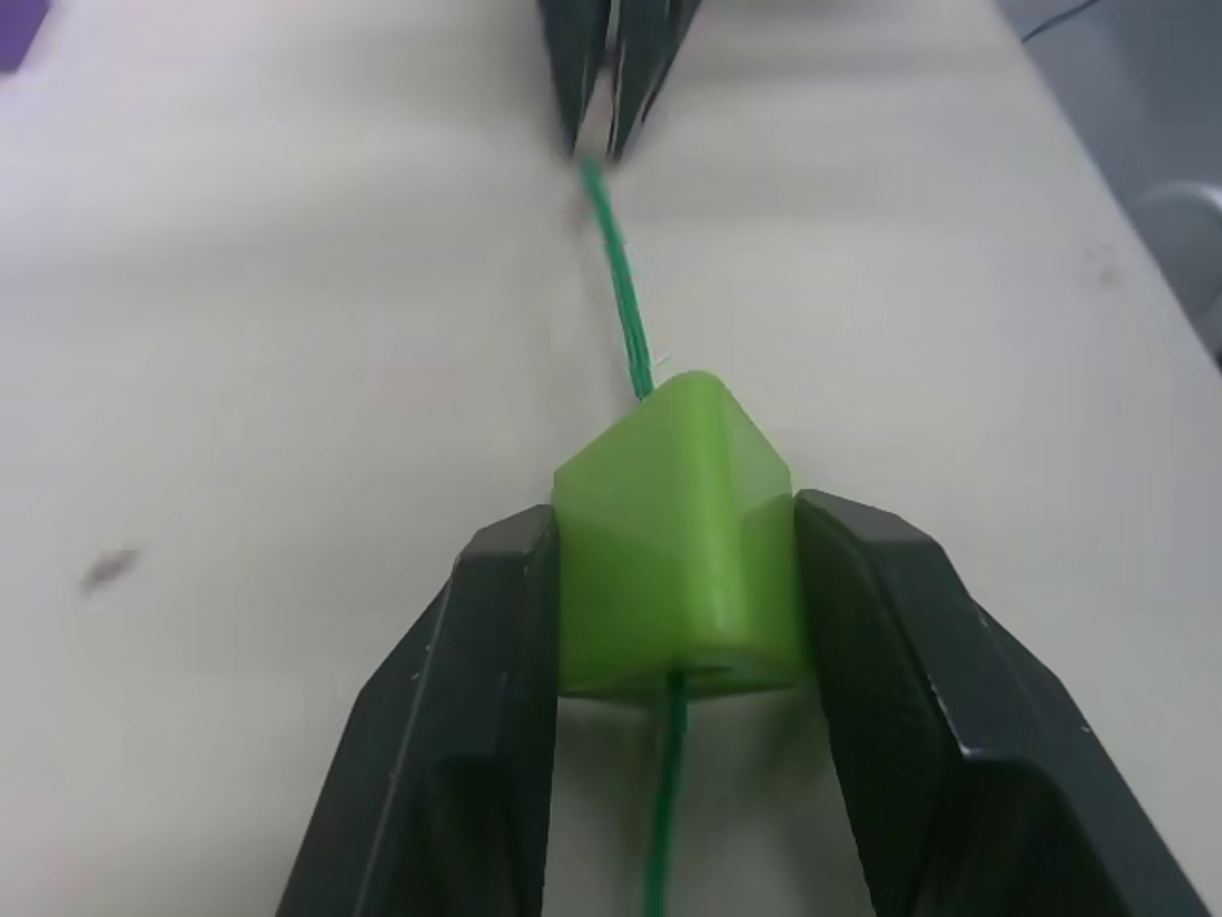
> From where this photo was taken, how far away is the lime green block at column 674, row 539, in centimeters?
Depth: 7.9 cm.
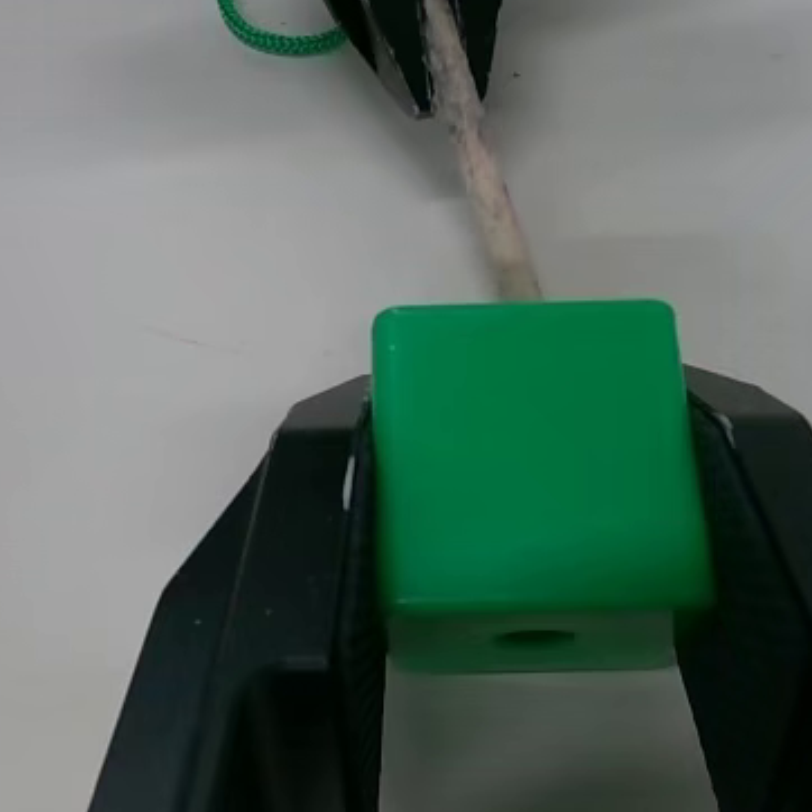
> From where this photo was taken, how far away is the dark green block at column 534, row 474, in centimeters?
Depth: 7.3 cm.
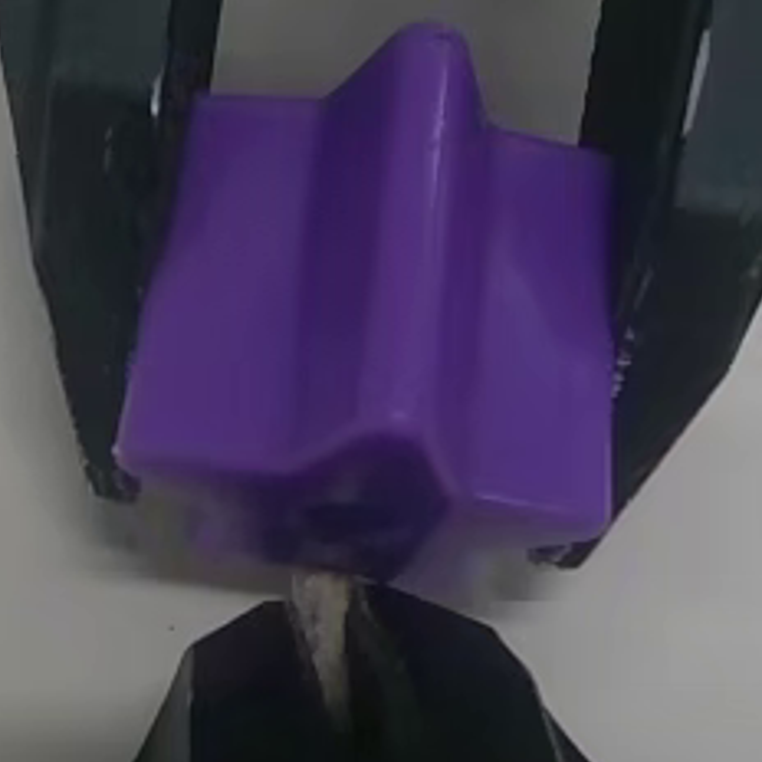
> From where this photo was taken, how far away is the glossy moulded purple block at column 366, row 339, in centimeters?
Depth: 7.8 cm.
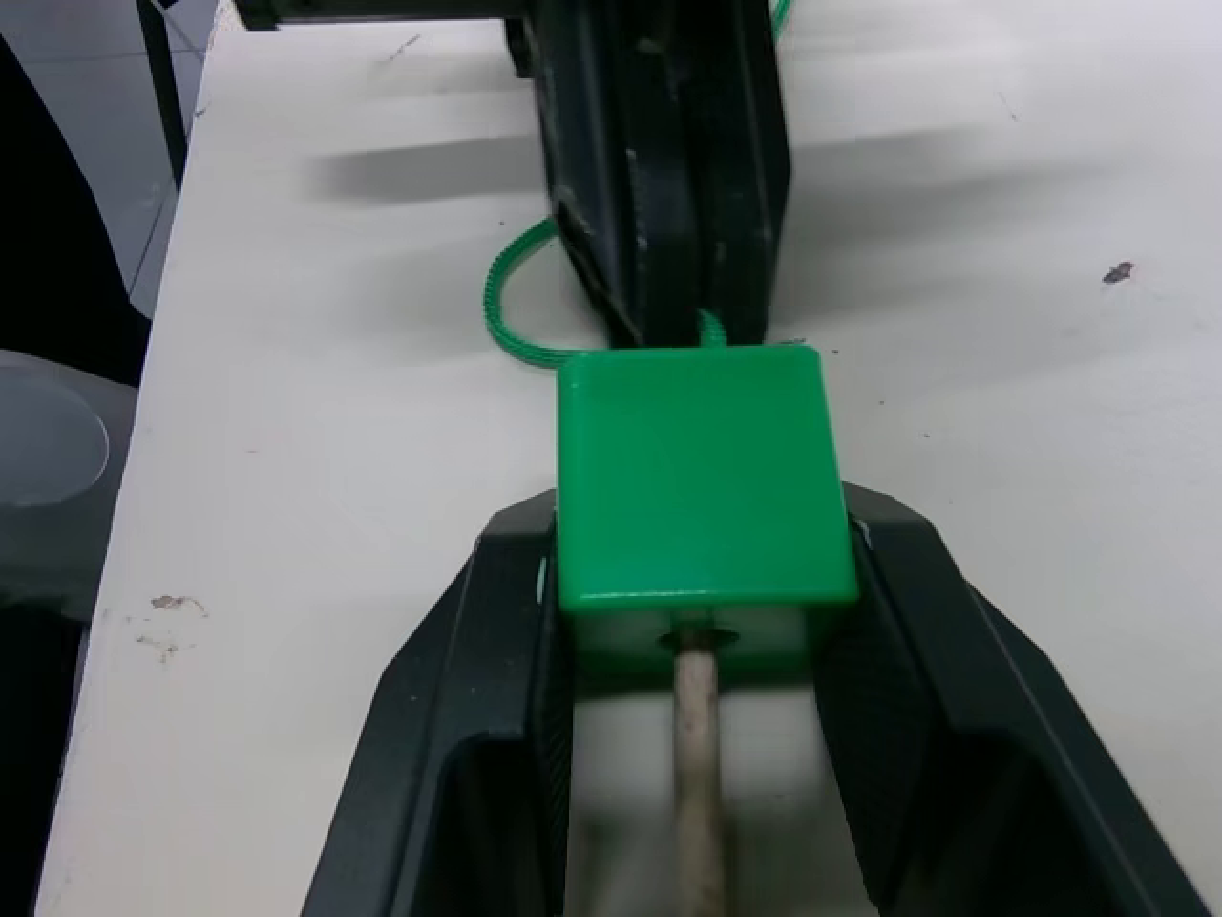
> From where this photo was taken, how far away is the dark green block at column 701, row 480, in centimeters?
Depth: 7.5 cm.
